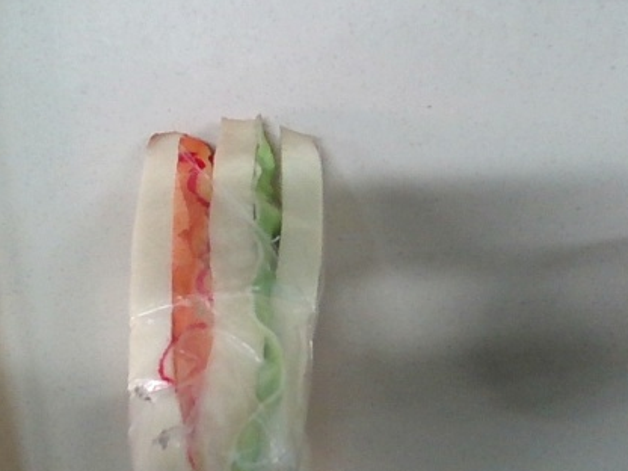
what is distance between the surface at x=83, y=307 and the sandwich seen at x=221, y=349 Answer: approximately 9.3 cm
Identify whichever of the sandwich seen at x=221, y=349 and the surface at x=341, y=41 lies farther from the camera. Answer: the surface at x=341, y=41
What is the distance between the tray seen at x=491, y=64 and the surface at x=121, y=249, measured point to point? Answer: approximately 13.0 cm
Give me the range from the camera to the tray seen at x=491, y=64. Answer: approximately 17.8 cm
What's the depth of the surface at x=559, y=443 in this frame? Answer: approximately 20.4 cm
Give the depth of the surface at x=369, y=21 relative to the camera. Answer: approximately 17.6 cm
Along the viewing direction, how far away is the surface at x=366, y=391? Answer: approximately 20.1 cm
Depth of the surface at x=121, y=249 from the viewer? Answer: approximately 19.1 cm
